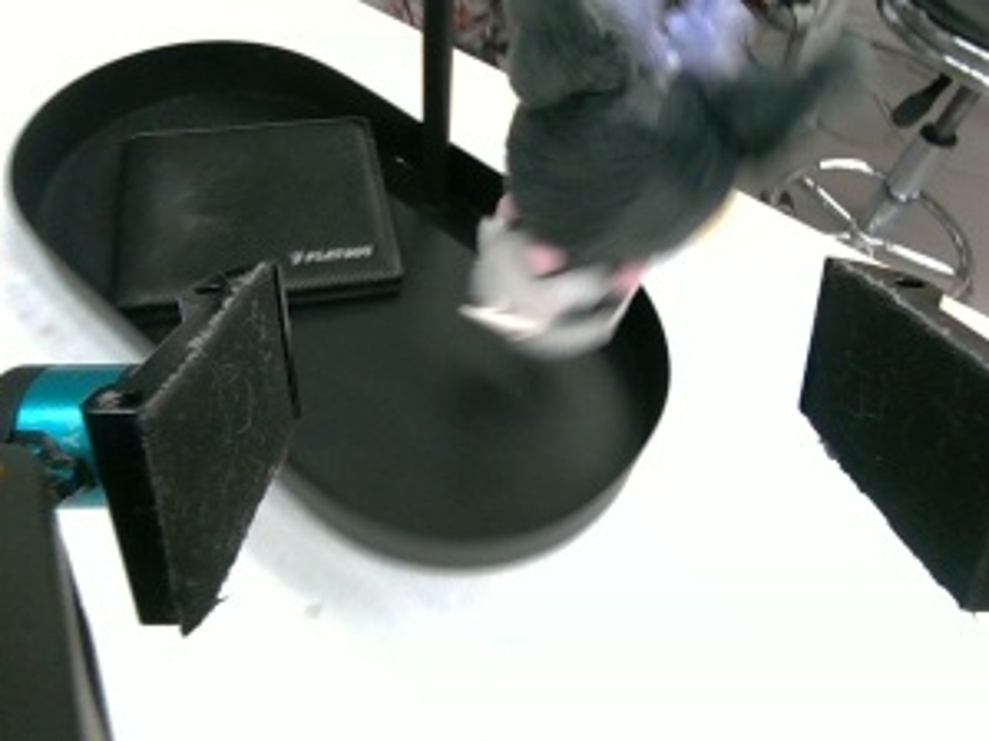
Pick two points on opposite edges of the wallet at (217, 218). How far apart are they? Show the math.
Actual span ≈ 11.0 cm
Opposite edges: (121, 226), (388, 204)
Span in the image = √((388 - 121)² + (226 - 204)²) = 268 px
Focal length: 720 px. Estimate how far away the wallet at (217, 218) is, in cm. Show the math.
Distance from the camera = focal length × actual span / span in the image = 720 × 11.0 / 268 = 29.6 cm
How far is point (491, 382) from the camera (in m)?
0.29
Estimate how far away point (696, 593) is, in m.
0.25
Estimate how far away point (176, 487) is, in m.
0.08
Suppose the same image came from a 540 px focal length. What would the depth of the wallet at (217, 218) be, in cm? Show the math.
Distance from the camera = focal length × actual span / span in the image = 540 × 11.0 / 268 = 22.2 cm
